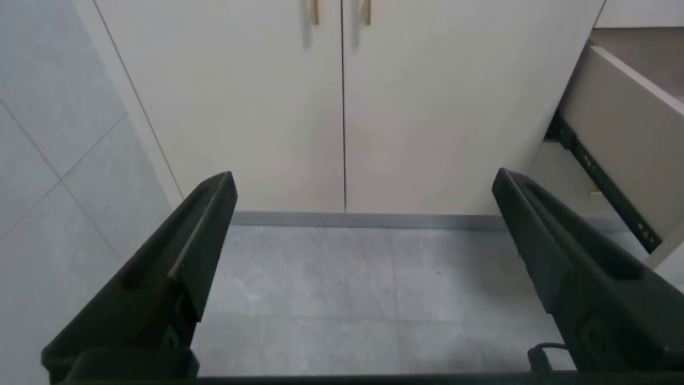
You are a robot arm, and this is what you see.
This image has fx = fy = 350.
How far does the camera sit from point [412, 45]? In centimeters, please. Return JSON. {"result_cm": 60.7}
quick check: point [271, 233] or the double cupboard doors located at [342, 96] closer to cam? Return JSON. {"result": "double cupboard doors located at [342, 96]"}
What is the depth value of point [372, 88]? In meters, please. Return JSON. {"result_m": 0.669}
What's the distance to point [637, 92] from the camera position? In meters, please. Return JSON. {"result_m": 0.508}
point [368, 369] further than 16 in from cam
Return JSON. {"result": true}
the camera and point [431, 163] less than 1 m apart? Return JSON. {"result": true}
